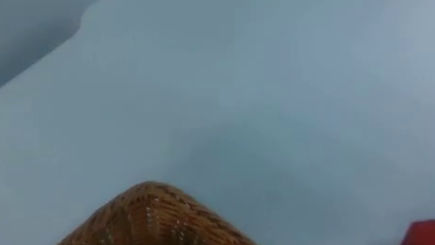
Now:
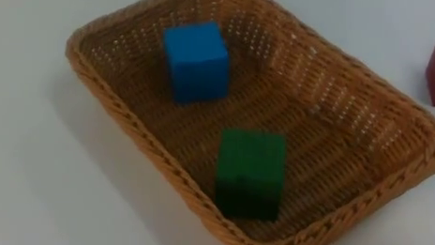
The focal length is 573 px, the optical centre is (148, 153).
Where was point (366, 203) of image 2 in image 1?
out of view
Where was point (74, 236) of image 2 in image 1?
out of view
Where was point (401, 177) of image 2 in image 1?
out of view
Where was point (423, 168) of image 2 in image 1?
out of view
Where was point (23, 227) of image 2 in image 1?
out of view
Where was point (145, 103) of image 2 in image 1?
out of view
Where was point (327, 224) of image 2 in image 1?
out of view
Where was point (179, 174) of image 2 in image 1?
out of view
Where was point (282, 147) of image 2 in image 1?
out of view
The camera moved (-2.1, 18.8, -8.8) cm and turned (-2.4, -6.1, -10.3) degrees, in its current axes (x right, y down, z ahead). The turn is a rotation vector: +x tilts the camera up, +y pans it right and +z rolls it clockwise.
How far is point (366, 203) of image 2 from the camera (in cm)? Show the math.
Same point in image 1: out of view, so can't triangulate
Depth ≈ 39.9 cm
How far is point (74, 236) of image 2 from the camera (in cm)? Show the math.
Same point in image 1: out of view, so can't triangulate
Depth ≈ 46.2 cm
